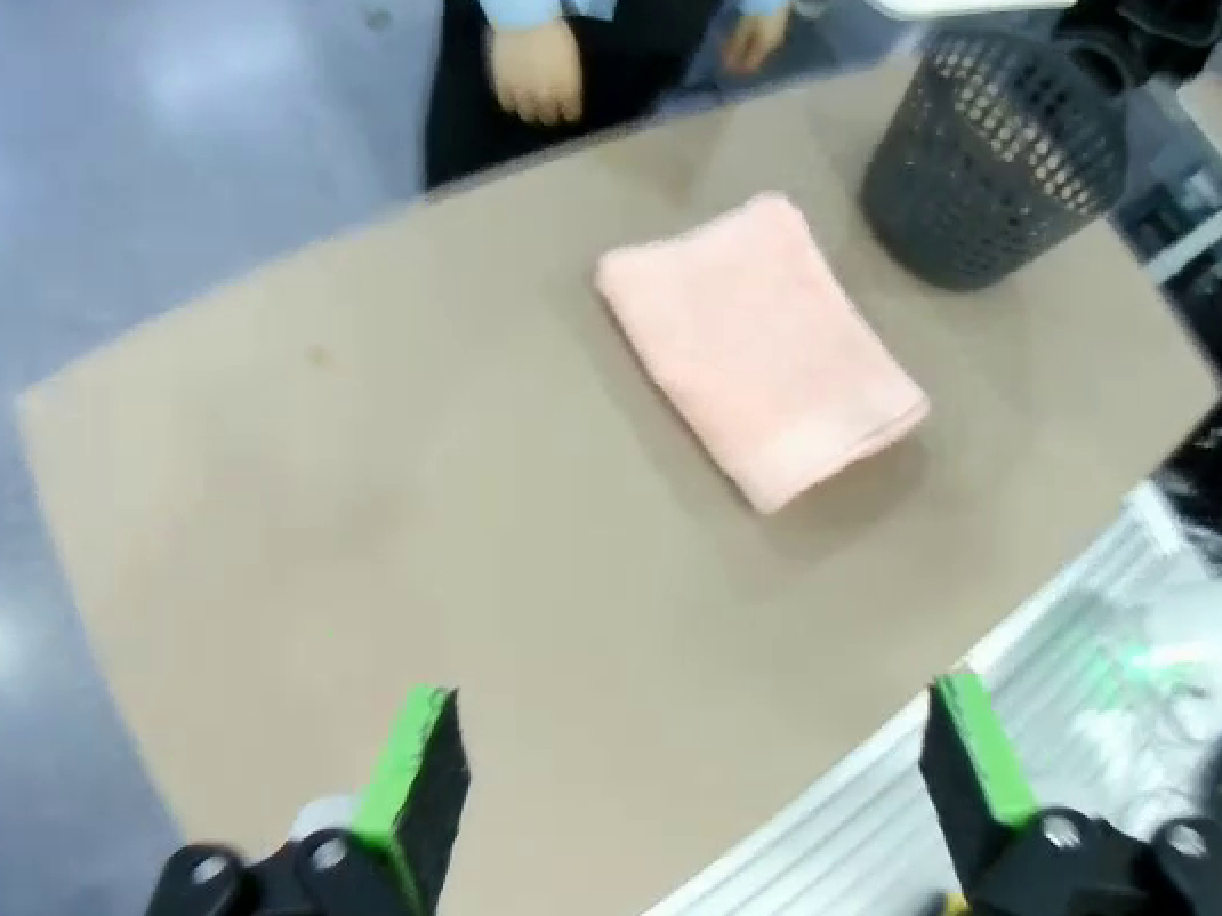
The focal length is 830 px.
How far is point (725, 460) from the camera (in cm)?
64.8
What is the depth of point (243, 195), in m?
1.58
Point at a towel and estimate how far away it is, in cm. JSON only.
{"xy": [759, 346], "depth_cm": 66.6}
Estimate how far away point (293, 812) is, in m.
0.49
